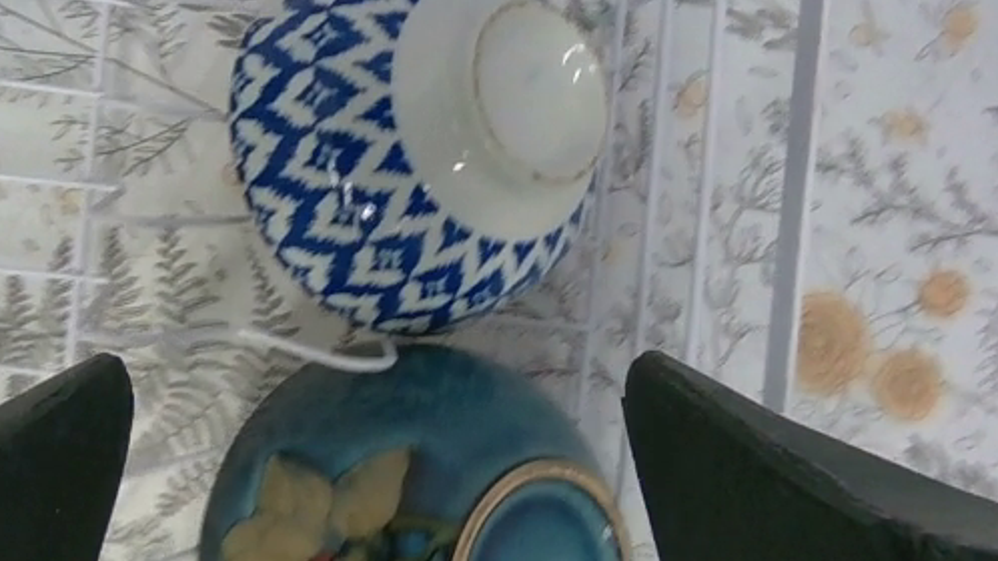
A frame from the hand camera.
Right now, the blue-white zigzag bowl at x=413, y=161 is 7.1 cm from the gripper tips.
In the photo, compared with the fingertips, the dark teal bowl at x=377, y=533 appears lower.
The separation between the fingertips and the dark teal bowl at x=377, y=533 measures 6.4 cm.
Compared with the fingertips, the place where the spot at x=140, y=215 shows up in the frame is higher.
